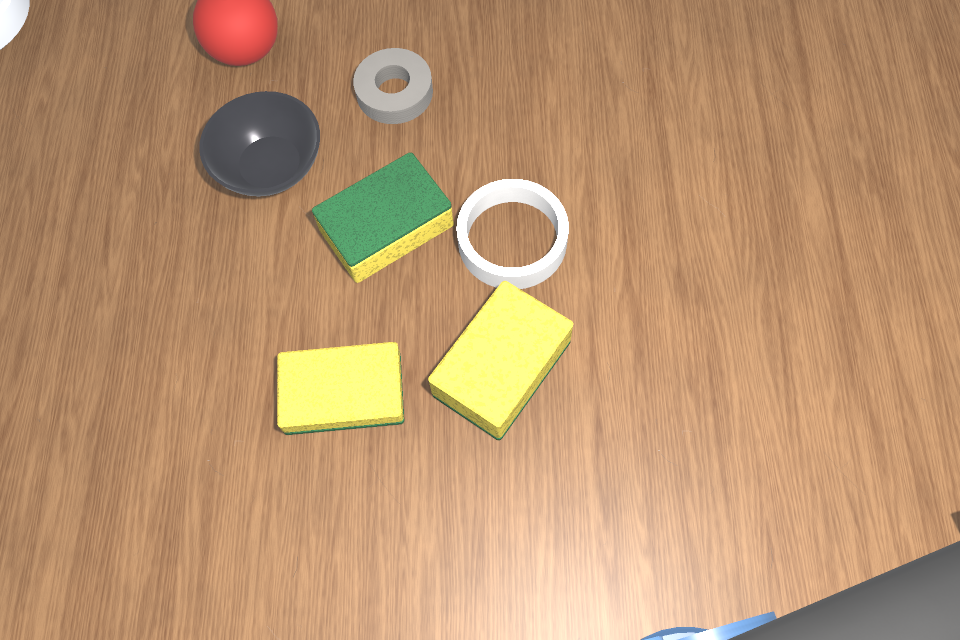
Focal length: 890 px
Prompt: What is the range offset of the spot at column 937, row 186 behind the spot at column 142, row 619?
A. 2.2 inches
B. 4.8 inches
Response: B

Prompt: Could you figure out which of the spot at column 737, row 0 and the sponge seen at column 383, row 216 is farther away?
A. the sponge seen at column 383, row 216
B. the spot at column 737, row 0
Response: B

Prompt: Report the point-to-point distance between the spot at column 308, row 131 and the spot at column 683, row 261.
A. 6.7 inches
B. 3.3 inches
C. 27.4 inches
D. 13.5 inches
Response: D

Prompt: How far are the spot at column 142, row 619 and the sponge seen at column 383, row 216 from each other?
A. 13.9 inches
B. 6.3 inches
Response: A

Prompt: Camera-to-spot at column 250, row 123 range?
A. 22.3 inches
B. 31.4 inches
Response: B

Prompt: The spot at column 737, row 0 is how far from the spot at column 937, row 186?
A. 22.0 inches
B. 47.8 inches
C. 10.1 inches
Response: C

